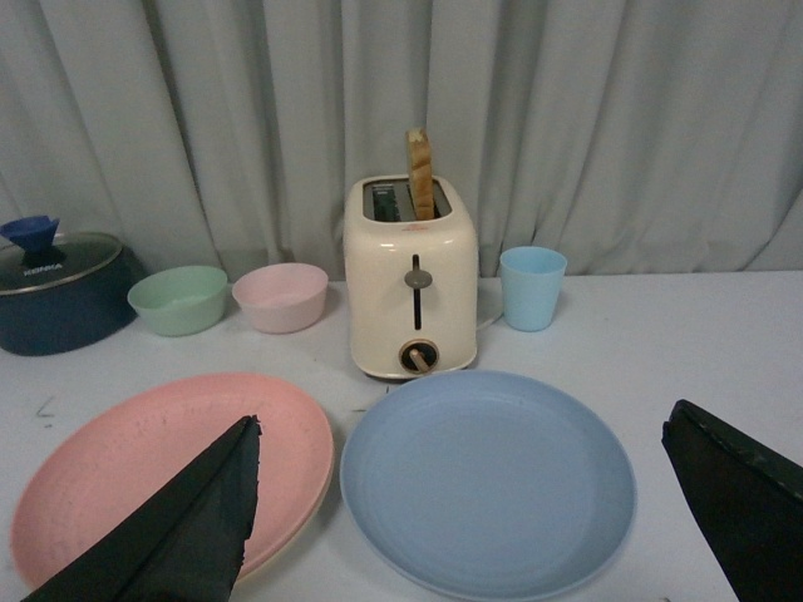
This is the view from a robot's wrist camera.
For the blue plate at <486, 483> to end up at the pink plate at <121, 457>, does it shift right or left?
left
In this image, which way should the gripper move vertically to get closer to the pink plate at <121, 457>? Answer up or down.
down
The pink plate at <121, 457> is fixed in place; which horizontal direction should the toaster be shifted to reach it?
left
